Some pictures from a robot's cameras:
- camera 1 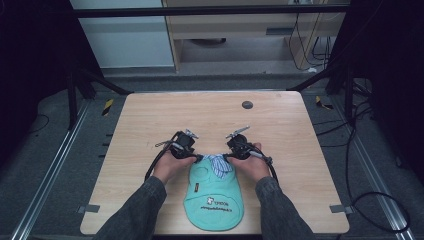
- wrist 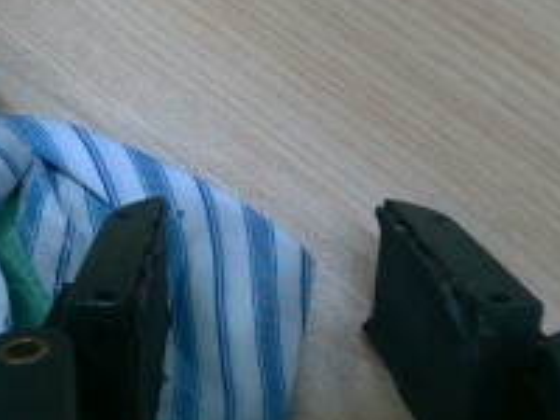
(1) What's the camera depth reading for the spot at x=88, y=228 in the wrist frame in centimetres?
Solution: 9.6
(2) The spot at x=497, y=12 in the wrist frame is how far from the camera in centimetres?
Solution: 13.3
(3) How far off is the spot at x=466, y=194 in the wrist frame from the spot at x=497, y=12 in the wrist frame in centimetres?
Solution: 4.1
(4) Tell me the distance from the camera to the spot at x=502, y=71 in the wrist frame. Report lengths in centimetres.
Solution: 12.9
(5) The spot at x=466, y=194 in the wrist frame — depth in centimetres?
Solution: 12.1
